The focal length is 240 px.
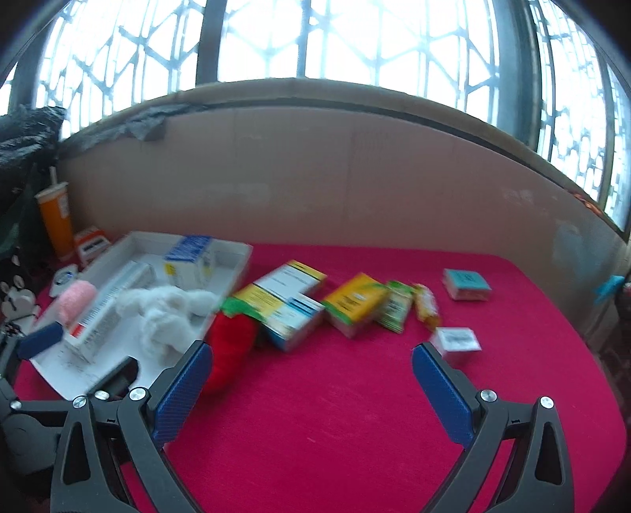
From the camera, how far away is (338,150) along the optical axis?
0.369 metres

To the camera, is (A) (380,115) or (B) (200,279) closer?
(B) (200,279)

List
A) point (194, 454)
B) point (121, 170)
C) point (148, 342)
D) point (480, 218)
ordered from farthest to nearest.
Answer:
1. point (480, 218)
2. point (121, 170)
3. point (148, 342)
4. point (194, 454)

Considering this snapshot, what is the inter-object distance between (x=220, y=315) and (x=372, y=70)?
0.651 m

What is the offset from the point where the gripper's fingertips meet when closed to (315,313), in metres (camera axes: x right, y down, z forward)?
(0.002, 0.009, 0.140)

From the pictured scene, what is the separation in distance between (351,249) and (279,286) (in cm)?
19.5

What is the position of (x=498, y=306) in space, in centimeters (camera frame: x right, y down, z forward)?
(32.0, 5.7, 32.4)

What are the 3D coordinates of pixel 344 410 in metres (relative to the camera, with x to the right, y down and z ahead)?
(0.029, 0.126, 0.196)

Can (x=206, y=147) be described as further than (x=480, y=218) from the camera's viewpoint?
No

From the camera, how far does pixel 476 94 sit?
0.459m

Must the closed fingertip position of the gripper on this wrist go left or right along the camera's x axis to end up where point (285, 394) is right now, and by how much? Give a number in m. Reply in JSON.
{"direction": "left", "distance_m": 0.026}

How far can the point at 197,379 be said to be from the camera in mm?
88

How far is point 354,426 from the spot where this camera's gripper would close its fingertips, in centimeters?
11.8

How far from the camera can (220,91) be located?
0.321m

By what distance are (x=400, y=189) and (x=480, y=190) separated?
195 millimetres

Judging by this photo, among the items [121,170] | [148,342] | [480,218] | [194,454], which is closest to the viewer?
[194,454]

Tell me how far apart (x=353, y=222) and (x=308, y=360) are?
0.282 meters

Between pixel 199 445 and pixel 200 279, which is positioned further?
pixel 200 279

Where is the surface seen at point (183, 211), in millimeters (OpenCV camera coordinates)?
(-246, -117, 410)

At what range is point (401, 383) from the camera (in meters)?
0.219

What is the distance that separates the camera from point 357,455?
0.158 meters

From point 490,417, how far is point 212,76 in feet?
2.047

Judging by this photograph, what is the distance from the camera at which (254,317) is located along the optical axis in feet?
0.779

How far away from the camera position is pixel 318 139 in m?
0.357

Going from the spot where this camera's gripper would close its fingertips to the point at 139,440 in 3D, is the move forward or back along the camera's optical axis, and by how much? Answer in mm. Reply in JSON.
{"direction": "back", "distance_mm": 87}

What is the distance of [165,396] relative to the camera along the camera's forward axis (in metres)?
0.064

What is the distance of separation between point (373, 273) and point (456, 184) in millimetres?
257
